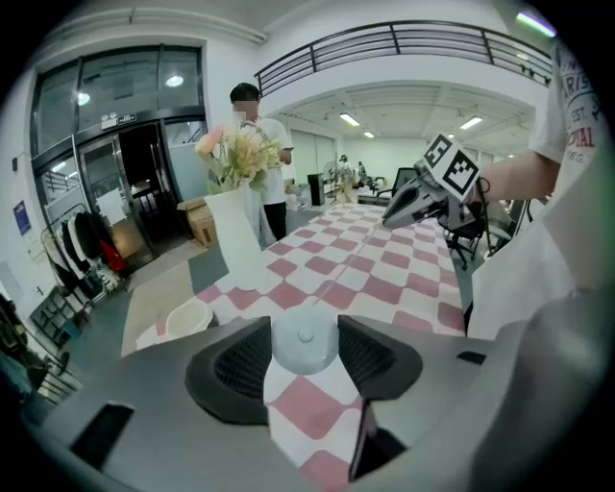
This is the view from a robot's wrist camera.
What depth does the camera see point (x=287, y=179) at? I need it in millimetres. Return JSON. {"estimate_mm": 3966}
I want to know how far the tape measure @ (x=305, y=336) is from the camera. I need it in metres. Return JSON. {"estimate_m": 0.086}
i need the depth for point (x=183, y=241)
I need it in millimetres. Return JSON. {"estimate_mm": 2486}
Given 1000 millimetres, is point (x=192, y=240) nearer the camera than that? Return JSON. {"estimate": false}
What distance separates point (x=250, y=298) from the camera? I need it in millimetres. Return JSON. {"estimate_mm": 321}
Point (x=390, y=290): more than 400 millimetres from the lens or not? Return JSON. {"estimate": false}
